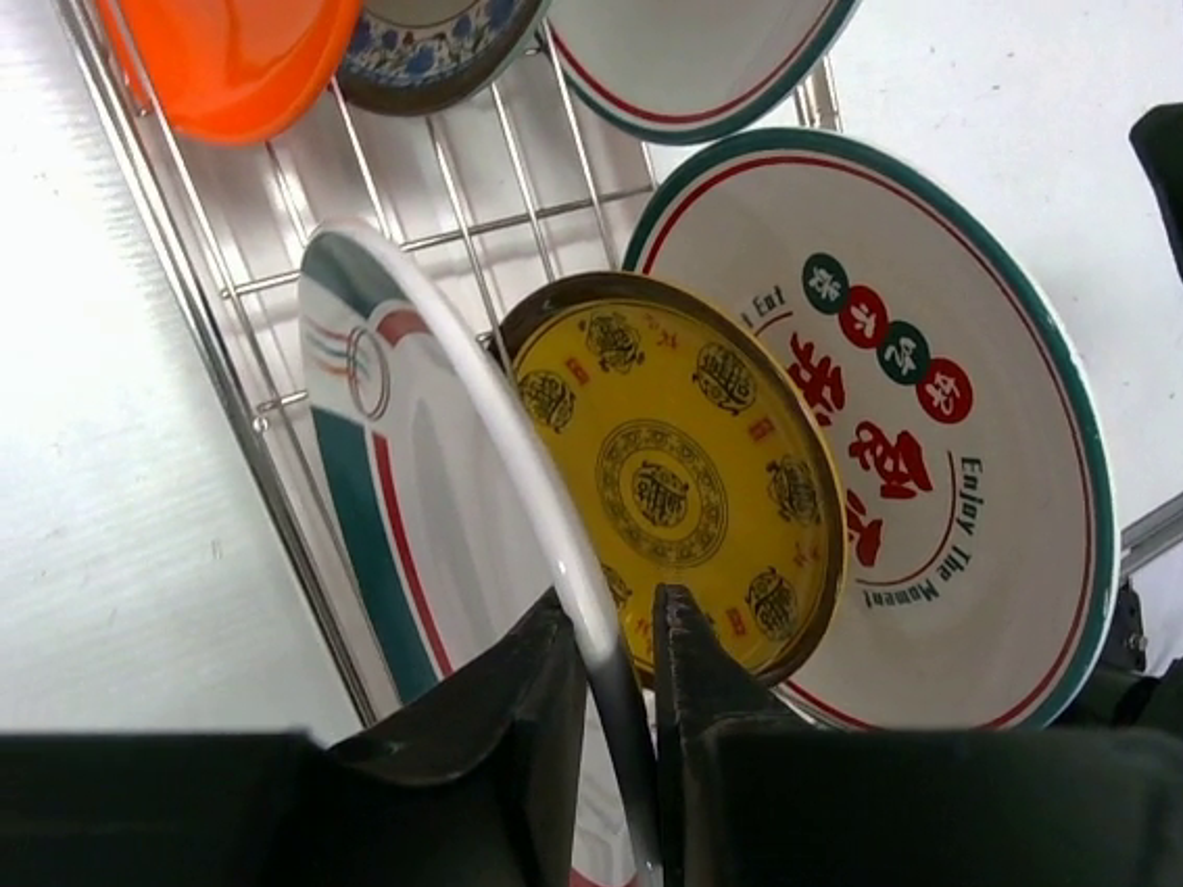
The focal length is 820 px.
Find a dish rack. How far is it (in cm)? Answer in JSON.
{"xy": [512, 193], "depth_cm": 32.5}
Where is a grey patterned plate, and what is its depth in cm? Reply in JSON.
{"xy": [420, 53], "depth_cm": 23.5}
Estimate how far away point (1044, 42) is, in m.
0.471
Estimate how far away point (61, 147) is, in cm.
26.1
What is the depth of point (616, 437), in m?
0.285
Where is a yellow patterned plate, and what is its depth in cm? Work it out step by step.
Position in the image: (689, 449)
Edge pixels: (610, 275), (782, 677)
Apparent size = sqrt((782 - 610)**2 + (677 - 275)**2) = 437 px
Actual size ~ 13.8 cm
Depth = focal length * actual size / apparent size = 820 * 13.8 / 437 = 25.9 cm
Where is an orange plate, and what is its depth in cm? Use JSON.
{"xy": [238, 67], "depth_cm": 20.2}
